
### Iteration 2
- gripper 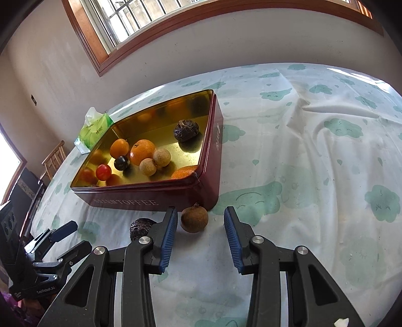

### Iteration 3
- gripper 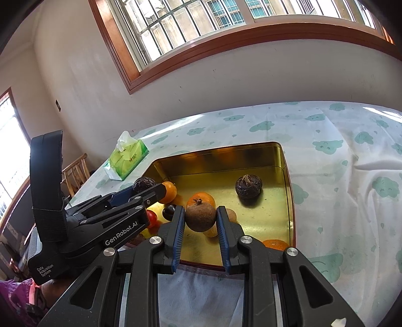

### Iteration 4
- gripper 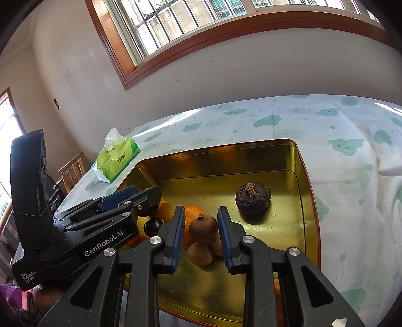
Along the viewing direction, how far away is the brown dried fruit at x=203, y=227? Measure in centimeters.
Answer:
12.3 centimeters.
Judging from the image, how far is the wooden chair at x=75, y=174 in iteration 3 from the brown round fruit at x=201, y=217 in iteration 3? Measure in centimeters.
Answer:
146.4 centimeters.
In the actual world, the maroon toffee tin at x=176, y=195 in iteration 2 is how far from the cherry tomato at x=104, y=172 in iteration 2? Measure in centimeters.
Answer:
17.7 centimeters.
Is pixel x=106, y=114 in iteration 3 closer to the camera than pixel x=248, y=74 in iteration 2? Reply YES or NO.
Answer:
NO.
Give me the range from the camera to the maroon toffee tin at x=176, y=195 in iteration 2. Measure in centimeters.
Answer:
12.8 centimeters.
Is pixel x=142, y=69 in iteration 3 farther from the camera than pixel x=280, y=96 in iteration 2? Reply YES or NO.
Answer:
YES.
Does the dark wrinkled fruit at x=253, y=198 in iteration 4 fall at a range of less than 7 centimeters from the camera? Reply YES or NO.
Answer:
NO.
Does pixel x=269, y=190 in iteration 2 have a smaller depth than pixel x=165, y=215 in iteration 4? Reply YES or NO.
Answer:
YES.
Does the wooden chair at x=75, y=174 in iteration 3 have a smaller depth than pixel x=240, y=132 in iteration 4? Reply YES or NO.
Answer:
NO.
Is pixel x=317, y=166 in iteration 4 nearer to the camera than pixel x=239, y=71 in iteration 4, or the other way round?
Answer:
Pixel x=317, y=166 in iteration 4.
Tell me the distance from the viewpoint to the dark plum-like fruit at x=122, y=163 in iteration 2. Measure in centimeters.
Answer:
22.9 centimeters.
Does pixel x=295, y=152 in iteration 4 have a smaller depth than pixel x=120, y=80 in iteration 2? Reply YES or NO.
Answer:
YES.
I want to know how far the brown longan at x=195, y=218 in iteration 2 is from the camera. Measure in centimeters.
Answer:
11.5 centimeters.
